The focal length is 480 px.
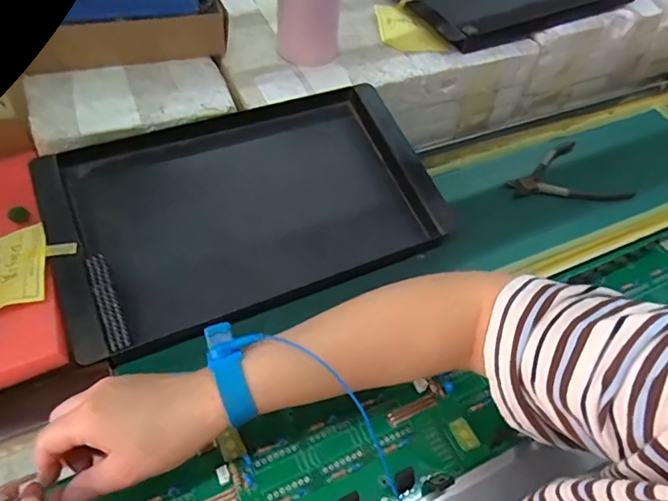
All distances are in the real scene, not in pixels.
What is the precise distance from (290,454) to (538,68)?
0.647 m

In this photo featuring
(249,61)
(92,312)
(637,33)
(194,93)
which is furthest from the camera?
(637,33)

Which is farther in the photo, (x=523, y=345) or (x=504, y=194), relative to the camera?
(x=504, y=194)

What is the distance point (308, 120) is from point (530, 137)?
1.000 ft

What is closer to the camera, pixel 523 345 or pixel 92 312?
pixel 523 345

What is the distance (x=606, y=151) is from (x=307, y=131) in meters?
0.403

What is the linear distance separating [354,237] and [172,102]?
0.256 m

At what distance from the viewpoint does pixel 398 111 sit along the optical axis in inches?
26.25

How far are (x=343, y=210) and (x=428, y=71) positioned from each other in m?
0.256

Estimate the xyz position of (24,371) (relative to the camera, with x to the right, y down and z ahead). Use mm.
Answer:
(-240, 94, 374)

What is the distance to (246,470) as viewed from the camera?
37.5cm

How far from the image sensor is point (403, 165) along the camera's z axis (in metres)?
0.532

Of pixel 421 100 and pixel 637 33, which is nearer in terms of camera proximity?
pixel 421 100

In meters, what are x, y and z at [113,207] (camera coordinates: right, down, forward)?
(-0.217, -0.042, 0.474)

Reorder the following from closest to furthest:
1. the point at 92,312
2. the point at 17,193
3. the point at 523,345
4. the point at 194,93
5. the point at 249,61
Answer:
the point at 523,345
the point at 92,312
the point at 17,193
the point at 194,93
the point at 249,61

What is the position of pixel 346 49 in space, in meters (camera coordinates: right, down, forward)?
(0.017, -0.269, 0.646)

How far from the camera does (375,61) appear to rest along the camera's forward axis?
639 mm

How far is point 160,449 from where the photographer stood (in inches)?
12.01

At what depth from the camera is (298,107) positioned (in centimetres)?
57.1

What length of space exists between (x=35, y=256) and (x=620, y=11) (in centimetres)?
86.3

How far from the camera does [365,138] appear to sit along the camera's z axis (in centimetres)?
57.1

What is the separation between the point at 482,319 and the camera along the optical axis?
338 mm

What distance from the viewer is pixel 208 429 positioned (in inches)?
12.32
